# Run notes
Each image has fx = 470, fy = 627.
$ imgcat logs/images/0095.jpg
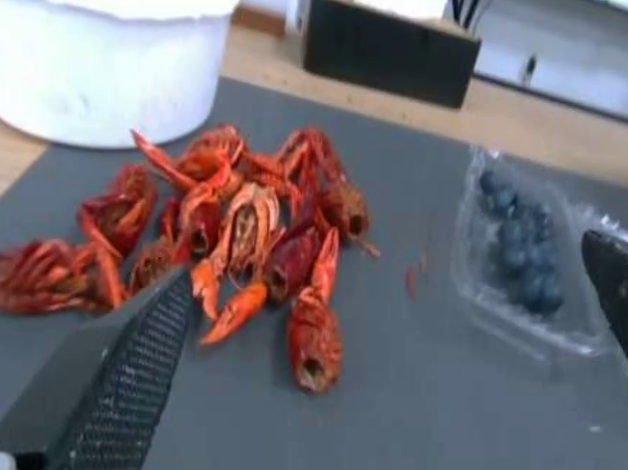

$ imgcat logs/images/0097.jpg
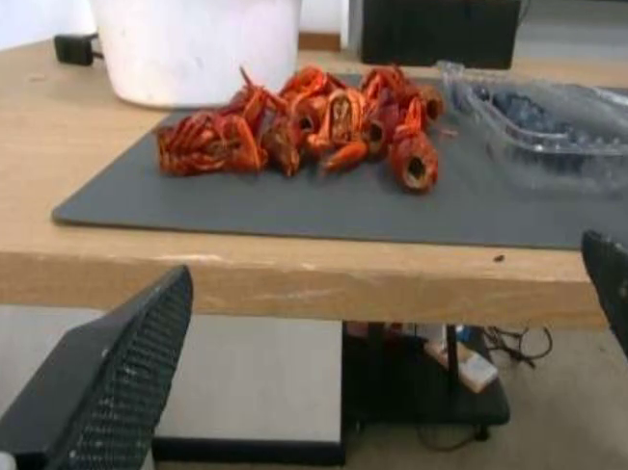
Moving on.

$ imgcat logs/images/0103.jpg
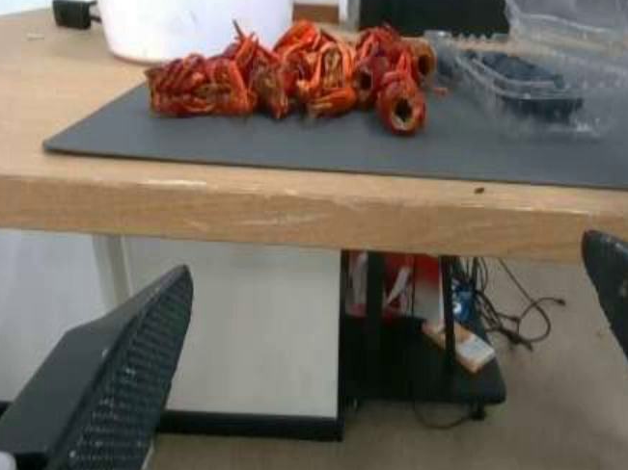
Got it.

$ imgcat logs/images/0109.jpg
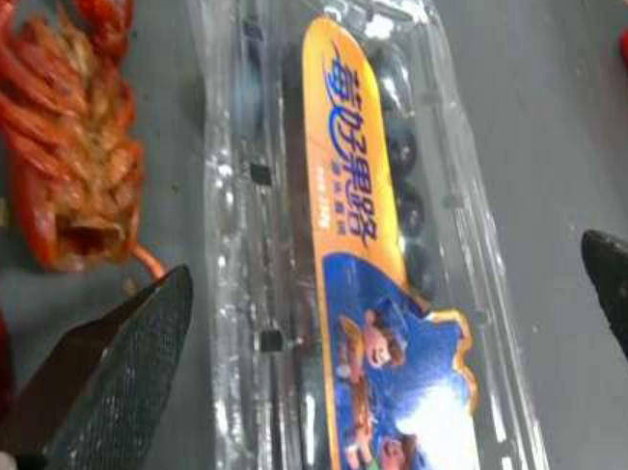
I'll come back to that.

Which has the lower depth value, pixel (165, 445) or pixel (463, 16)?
Pixel (165, 445).

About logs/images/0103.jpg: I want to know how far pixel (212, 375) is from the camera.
1155 mm.

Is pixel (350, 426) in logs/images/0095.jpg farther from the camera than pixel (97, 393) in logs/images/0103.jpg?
Yes.

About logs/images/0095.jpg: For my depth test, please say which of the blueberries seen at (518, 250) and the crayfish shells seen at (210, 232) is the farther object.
The blueberries.

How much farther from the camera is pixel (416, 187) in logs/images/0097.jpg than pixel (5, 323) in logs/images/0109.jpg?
175 mm.

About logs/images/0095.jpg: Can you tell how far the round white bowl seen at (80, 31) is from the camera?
334 mm.

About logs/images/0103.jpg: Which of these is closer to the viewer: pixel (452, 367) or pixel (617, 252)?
Pixel (617, 252).

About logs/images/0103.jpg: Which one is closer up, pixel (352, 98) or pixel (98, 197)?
Pixel (98, 197).

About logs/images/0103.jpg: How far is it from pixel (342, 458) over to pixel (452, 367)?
355 mm.

